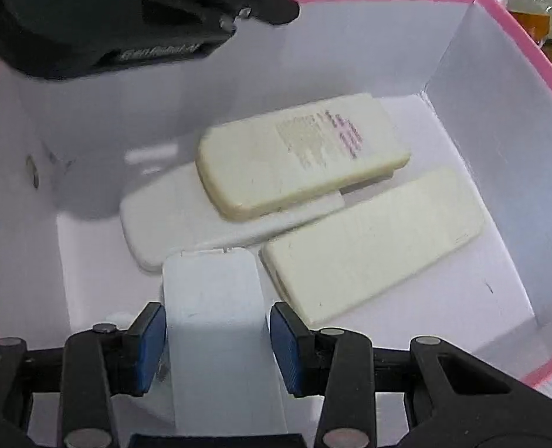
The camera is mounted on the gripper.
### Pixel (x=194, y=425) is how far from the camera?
It's 11.7 cm away.

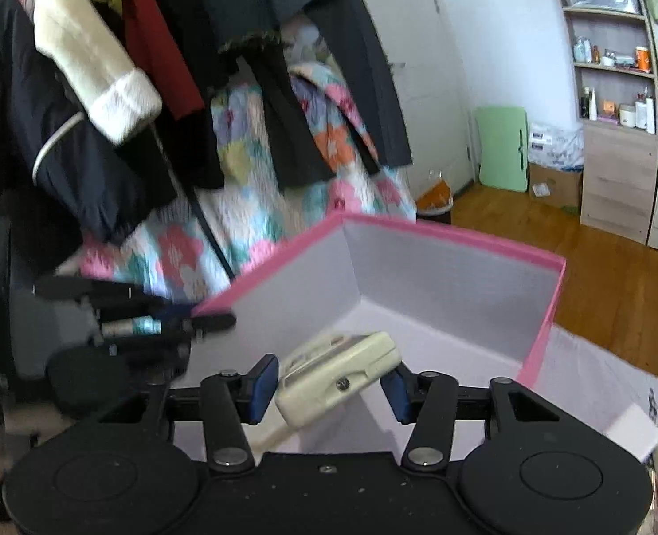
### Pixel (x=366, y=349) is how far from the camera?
It's 11.6 cm away.

